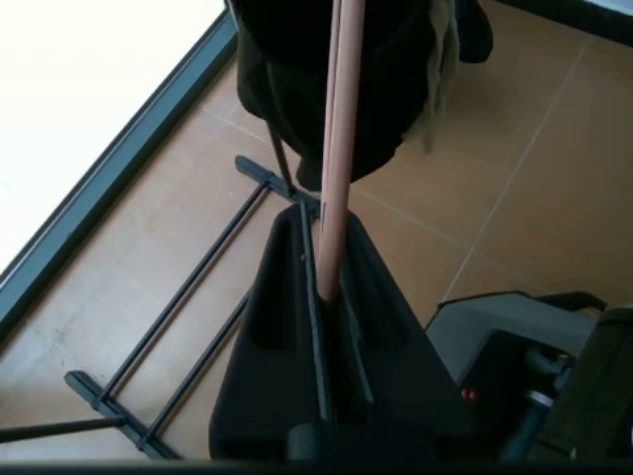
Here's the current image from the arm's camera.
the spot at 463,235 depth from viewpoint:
118.2 centimetres
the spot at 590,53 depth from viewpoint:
135.5 centimetres
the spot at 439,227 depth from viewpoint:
119.2 centimetres
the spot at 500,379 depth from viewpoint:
84.2 centimetres
